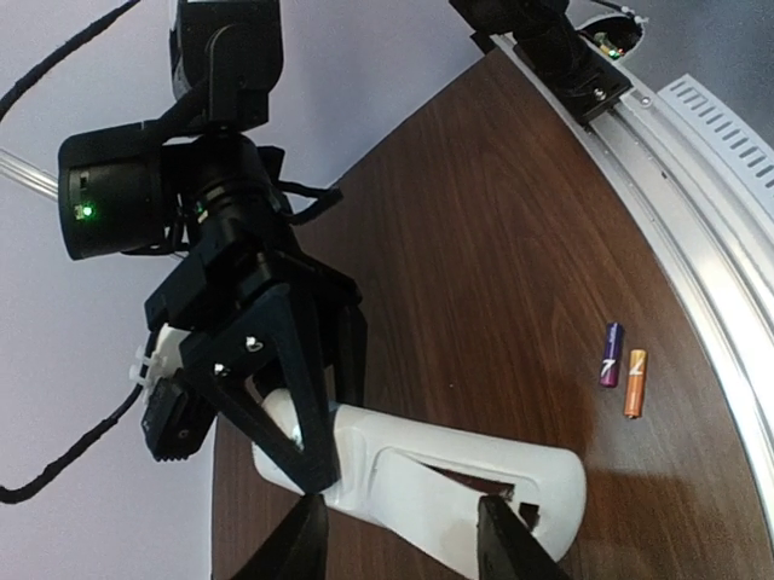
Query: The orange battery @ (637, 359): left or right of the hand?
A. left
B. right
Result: B
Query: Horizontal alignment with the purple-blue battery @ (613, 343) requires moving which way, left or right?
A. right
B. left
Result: A
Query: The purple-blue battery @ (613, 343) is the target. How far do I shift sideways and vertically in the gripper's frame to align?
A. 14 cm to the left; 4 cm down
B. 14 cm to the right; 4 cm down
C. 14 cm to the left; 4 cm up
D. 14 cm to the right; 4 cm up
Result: B
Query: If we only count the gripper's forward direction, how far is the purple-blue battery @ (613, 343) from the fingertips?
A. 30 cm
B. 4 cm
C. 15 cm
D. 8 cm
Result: C
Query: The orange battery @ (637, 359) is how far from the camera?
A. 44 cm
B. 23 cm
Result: B
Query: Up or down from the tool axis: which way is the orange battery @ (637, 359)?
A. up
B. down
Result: B
